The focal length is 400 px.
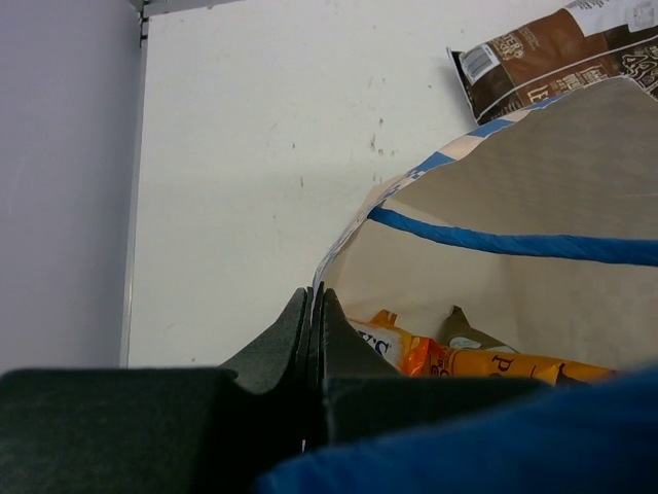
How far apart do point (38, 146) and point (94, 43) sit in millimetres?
176

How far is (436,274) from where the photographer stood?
424 mm

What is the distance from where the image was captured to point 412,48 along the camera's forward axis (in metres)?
0.48

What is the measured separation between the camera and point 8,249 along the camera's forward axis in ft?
1.21

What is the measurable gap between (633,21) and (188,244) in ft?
1.70

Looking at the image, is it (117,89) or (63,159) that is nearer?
(63,159)

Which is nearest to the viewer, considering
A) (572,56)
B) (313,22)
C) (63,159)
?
(572,56)

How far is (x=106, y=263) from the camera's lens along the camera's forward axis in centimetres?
49.0

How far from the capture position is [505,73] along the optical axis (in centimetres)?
39.9

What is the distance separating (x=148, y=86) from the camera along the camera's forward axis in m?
0.53

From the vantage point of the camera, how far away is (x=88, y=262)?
465 mm

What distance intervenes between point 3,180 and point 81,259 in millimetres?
117

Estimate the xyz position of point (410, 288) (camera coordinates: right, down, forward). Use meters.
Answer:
(0.078, 0.040, 0.417)

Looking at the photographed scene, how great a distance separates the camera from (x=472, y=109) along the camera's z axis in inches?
17.02

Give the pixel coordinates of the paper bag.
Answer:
[535,185]

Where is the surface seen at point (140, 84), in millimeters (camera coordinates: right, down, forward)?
(-268, -227, 544)

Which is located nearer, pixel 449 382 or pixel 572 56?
pixel 449 382

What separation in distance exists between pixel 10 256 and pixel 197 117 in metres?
0.26
